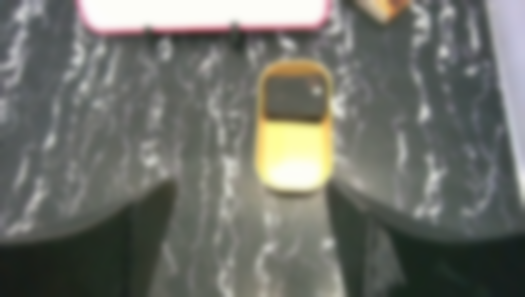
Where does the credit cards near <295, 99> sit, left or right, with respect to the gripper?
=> Right
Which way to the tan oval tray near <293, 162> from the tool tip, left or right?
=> Right
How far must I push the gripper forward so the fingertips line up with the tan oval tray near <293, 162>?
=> 15.6 centimeters
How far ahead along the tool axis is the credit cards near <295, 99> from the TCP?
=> 22.3 centimeters
